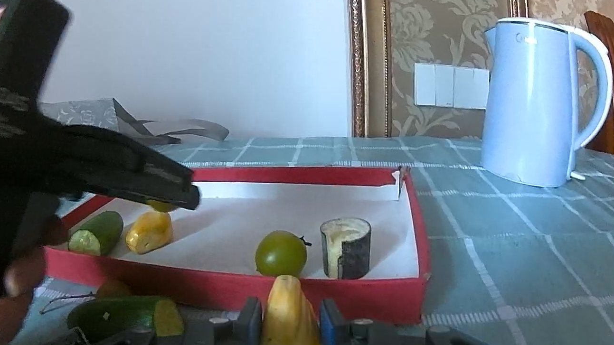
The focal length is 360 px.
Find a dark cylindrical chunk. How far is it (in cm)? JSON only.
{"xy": [346, 238], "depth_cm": 23.5}
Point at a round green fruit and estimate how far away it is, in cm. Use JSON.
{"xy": [280, 253], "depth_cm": 23.6}
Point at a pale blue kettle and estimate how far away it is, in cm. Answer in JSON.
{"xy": [531, 135], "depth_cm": 39.2}
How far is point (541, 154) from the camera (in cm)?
39.1
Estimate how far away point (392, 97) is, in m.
0.681
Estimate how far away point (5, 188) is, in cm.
11.0
